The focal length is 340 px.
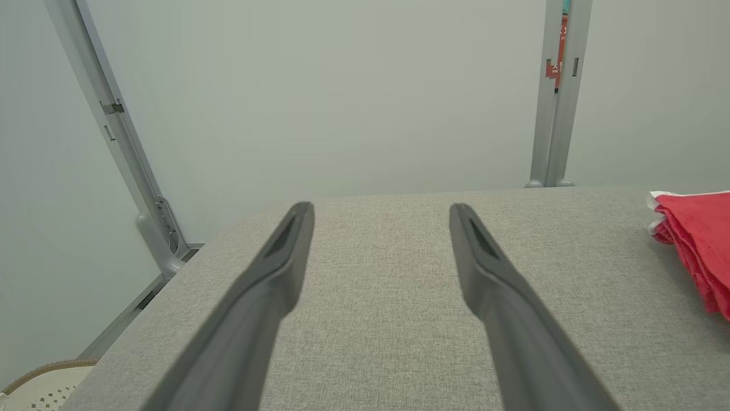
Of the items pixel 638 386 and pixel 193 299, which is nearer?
pixel 638 386

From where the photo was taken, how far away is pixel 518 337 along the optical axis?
0.230 ft

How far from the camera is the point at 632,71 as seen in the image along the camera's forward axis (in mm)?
634

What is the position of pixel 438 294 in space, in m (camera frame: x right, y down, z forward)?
(0.067, 0.080, 0.307)

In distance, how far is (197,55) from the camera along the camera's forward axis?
73.9 cm

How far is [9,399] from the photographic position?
1.754ft

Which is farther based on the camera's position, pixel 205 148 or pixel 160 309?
pixel 205 148

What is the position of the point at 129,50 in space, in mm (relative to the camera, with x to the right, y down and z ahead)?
(-535, -352, 750)

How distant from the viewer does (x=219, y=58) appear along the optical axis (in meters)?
0.737

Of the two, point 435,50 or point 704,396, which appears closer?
point 704,396

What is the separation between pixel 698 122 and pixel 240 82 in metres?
0.981

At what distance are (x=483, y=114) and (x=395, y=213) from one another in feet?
1.308

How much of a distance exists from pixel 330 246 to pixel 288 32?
1.686 ft

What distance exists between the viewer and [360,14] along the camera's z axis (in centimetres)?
65.8

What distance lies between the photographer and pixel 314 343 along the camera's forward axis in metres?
0.282

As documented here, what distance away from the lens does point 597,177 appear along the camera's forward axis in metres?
0.745

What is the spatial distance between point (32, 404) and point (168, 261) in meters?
0.384
